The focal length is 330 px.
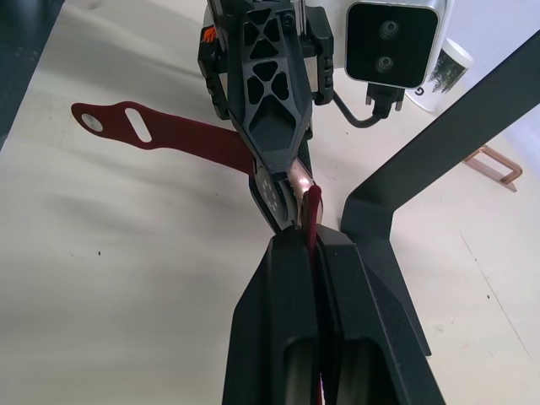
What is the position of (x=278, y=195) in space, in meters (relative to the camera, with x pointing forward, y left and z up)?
(0.110, -0.002, 0.002)

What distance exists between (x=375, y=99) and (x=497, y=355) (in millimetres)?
238

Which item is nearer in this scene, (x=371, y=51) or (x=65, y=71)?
(x=371, y=51)

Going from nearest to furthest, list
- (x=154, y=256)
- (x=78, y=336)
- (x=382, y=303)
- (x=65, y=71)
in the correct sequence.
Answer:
(x=382, y=303)
(x=78, y=336)
(x=154, y=256)
(x=65, y=71)

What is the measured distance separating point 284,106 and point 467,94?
14.4cm

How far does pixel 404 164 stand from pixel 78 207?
0.706 ft

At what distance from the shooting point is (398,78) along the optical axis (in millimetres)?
172

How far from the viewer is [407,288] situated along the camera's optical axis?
0.876 feet

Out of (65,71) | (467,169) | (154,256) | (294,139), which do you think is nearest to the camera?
(294,139)

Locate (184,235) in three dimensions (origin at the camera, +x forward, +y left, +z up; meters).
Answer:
(0.197, 0.051, -0.020)

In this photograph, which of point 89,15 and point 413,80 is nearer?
point 413,80

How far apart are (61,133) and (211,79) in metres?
0.110

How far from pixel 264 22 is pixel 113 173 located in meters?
0.132

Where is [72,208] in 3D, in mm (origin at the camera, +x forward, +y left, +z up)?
(174, 105, -3)

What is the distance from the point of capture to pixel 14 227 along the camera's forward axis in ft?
0.510

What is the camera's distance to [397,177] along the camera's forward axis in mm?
256

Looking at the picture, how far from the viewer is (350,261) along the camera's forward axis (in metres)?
0.071

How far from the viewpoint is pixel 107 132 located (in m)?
0.158

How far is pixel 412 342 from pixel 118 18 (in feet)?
1.147

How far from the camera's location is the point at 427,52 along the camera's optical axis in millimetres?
159

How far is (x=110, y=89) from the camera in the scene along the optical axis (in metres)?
0.242

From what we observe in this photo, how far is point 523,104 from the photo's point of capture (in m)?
0.198

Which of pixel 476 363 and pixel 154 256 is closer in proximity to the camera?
pixel 154 256
